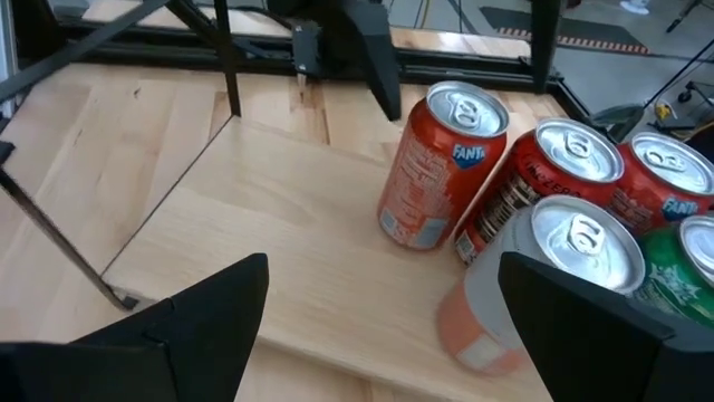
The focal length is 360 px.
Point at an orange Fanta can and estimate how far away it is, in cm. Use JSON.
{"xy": [438, 169], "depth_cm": 23.2}
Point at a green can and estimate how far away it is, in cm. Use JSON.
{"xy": [695, 268], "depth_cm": 17.3}
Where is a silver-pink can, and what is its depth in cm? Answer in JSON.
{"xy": [491, 296], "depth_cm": 19.9}
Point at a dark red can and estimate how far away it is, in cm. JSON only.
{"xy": [549, 183], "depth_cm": 21.5}
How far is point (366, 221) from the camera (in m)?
0.32
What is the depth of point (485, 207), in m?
0.26
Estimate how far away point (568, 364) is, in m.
0.08
